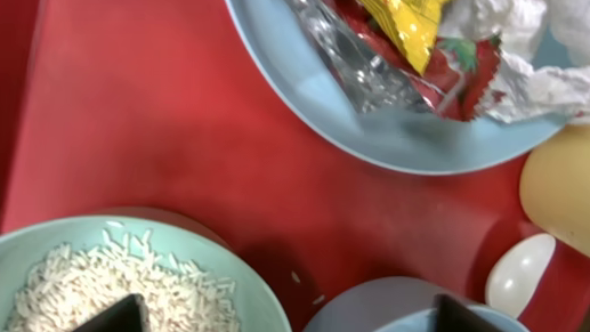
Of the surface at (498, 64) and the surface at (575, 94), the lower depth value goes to the surface at (498, 64).
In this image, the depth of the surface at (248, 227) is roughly 0.162 m.
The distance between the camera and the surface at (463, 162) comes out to 0.158 m.
